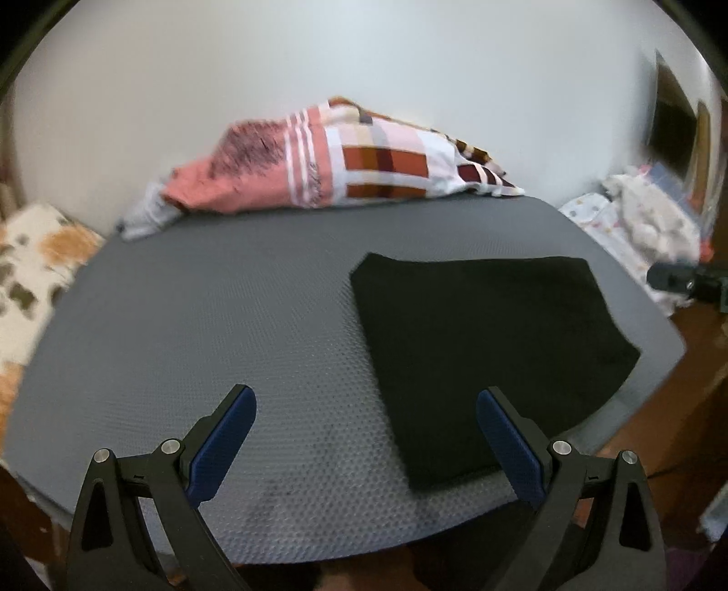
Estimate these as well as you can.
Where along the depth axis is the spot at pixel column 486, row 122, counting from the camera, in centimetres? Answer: 59.1 centimetres
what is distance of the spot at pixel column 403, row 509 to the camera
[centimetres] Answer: 15.6 centimetres
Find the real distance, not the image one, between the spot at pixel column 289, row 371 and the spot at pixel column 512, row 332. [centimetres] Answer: 21.2 centimetres
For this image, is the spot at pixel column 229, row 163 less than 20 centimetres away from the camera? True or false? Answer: false
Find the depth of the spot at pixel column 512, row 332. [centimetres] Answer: 24.4 centimetres
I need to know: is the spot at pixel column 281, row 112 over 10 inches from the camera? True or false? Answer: true
